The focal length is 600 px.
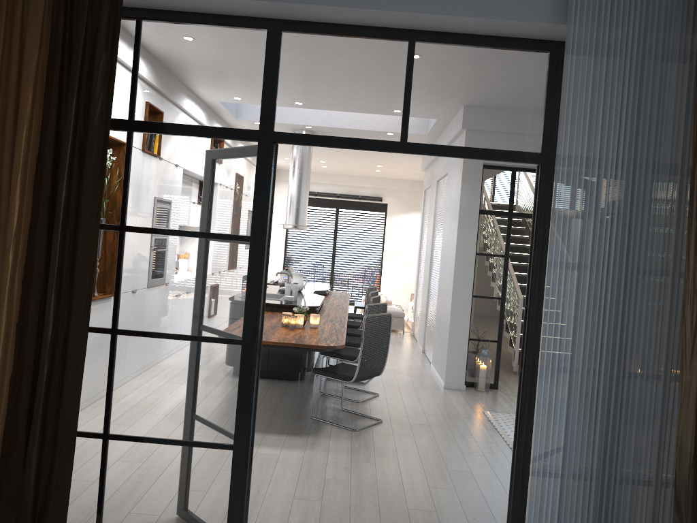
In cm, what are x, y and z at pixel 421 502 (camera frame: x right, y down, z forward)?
(47, 166, 389)

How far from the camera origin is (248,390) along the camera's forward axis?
298cm

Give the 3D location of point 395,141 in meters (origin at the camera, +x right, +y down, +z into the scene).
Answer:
(0.23, -0.51, 2.96)

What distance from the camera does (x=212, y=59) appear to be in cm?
298

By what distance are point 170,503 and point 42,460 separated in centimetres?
67

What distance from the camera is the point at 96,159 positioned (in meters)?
2.63

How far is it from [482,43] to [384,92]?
535 millimetres

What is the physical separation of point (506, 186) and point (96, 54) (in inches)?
219

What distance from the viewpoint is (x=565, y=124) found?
2726 millimetres

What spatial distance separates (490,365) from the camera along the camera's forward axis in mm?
7131

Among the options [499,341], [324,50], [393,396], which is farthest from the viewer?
[499,341]

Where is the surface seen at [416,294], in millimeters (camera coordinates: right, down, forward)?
(1255, 905, 11182)

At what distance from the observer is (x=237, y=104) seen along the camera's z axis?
9.78 feet

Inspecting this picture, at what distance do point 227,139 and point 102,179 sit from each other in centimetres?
64

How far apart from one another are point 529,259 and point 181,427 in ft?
6.29

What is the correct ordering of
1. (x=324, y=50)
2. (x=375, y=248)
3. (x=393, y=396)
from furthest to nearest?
(x=375, y=248)
(x=393, y=396)
(x=324, y=50)

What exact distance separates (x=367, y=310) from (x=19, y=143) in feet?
13.3

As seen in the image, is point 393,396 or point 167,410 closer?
point 167,410

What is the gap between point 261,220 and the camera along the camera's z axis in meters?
2.97

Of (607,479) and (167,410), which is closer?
(607,479)

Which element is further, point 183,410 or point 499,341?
point 499,341

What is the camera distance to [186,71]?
299cm

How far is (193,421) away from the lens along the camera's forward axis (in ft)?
9.82
